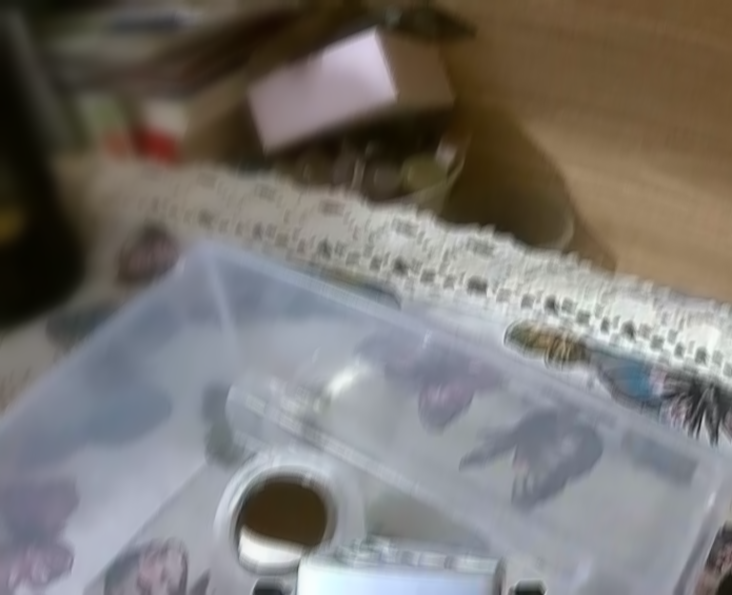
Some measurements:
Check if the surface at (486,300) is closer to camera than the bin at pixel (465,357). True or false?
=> False.
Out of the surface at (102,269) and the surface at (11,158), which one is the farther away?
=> The surface at (102,269).
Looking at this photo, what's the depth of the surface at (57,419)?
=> 0.165 metres.
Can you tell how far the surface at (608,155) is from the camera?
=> 0.305 metres.
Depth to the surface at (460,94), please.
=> 0.328 metres.
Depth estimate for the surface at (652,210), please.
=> 0.307 metres.
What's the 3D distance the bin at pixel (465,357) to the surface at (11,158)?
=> 0.244 metres.
